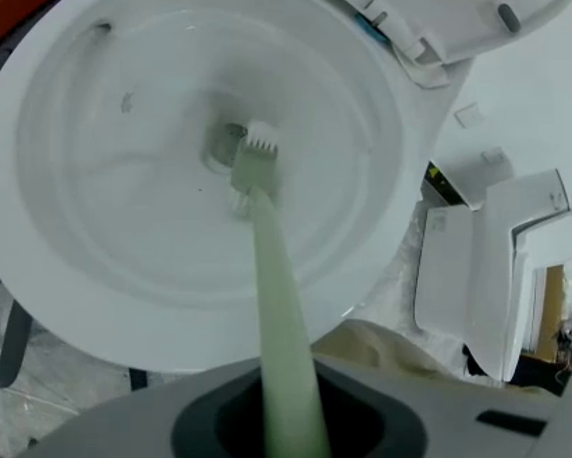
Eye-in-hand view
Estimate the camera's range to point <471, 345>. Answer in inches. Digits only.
21.0
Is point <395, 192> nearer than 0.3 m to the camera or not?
yes
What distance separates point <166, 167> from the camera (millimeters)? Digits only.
225
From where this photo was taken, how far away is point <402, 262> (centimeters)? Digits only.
78.3
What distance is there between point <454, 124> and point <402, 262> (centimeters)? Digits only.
58.4
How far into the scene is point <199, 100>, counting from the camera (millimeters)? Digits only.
268
